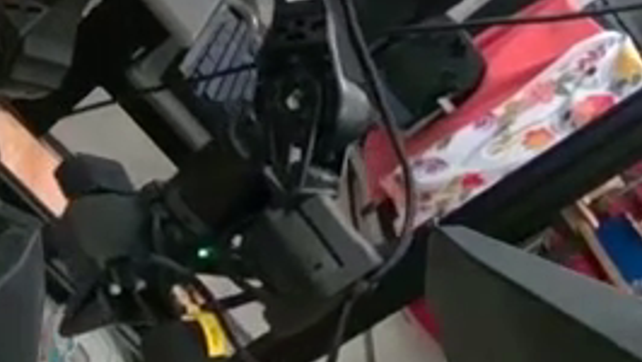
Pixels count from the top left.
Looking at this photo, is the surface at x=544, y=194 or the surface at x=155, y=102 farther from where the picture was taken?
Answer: The surface at x=155, y=102.
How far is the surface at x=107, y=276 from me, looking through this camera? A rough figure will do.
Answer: 470 millimeters.
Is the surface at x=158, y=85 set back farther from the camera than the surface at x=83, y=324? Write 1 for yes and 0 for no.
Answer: 1
